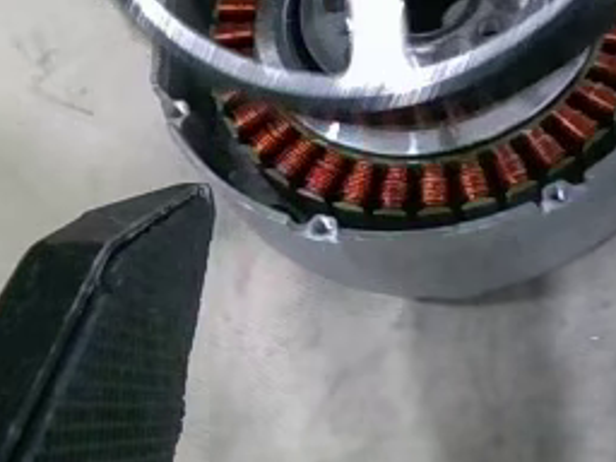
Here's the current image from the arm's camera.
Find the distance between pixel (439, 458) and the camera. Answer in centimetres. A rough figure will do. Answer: Maybe 14 cm.
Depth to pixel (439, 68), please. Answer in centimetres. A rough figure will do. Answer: It's 12 cm away.
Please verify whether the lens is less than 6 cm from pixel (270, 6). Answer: Nope.
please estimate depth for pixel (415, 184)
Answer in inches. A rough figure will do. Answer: Somewhere near 5 in.
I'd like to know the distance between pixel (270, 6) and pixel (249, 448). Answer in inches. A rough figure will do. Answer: Roughly 3 in in a straight line.
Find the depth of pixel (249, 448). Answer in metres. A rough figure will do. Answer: Roughly 0.15 m from the viewpoint.
